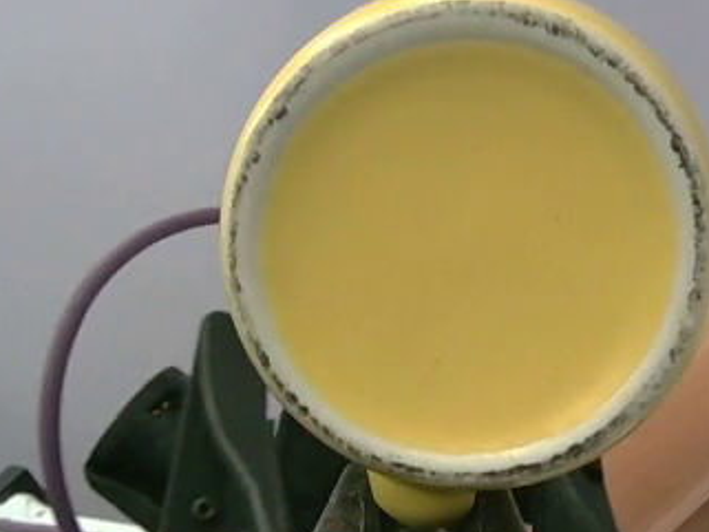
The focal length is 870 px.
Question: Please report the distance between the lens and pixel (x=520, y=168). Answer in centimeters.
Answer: About 10 cm.

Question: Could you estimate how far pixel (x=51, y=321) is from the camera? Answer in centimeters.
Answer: About 79 cm.

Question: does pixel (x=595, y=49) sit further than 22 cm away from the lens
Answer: No.

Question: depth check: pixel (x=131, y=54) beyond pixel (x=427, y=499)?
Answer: Yes.

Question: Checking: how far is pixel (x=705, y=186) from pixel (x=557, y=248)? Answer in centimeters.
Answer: About 2 cm.

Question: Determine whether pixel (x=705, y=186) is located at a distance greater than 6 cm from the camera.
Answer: Yes.

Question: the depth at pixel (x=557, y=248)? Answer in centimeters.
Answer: About 10 cm.

